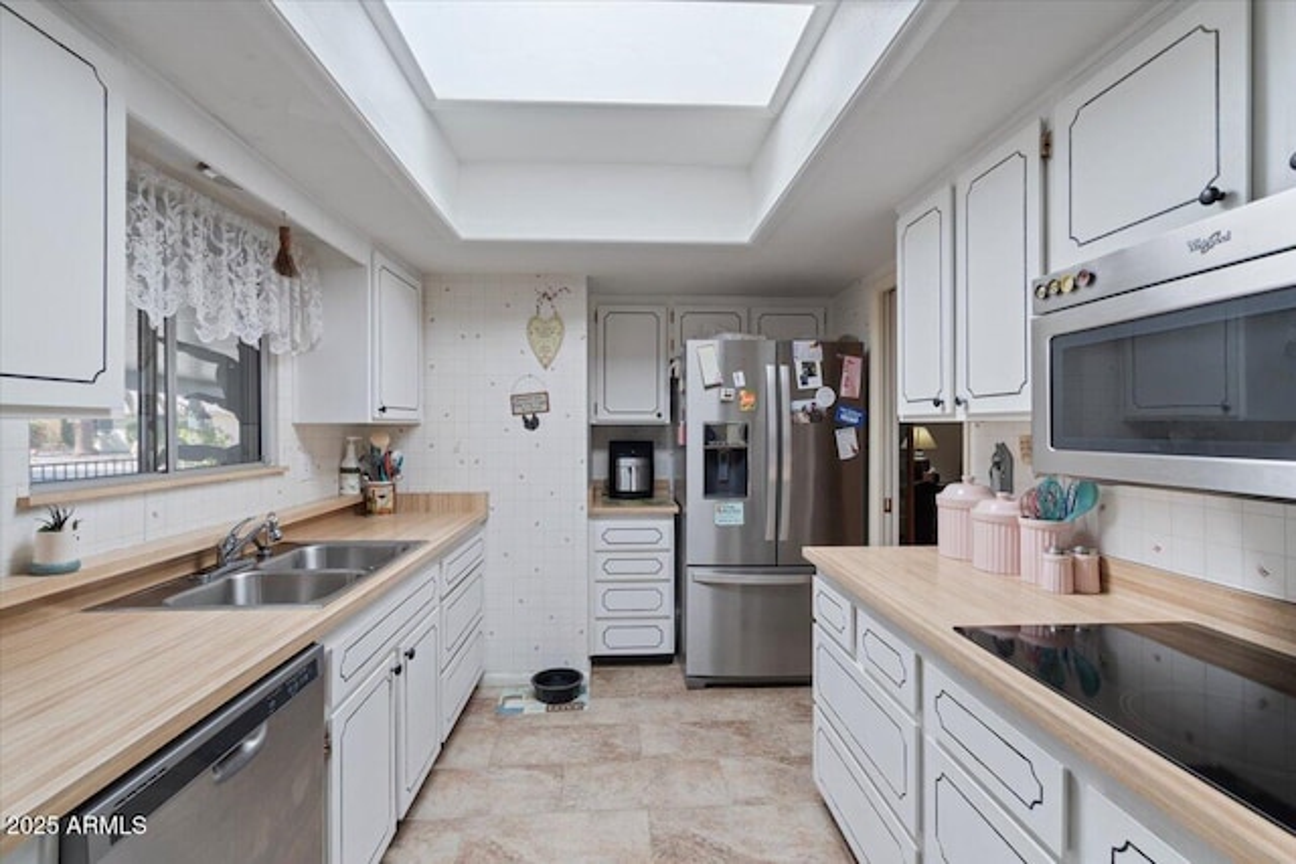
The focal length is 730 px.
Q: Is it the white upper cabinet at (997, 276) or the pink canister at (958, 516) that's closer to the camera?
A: The white upper cabinet
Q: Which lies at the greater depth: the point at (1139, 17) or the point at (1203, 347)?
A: The point at (1139, 17)
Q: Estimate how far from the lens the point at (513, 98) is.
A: 215 cm
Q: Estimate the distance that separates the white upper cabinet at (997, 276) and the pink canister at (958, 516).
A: 66 cm
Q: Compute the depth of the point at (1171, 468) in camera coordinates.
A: 118 cm
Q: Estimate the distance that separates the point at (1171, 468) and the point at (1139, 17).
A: 85 cm
